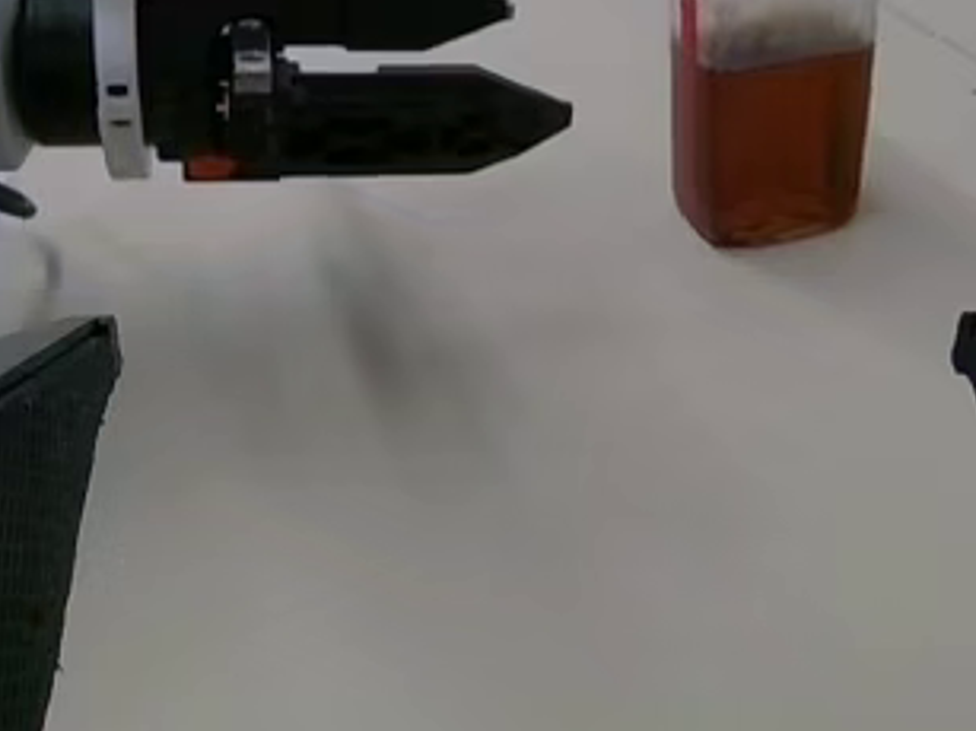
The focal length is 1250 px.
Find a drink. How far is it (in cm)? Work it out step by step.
Location: (770, 141)
Opposite edges: (675, 146), (863, 146)
Apparent size = 863 - 675 = 188 px
Actual size ≈ 5.8 cm
Distance from the camera = focal length · actual size / apparent size = 1250 · 5.8 / 188 = 38.6 cm
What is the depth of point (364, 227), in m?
0.42
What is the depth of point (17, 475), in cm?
7.9
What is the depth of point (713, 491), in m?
0.30
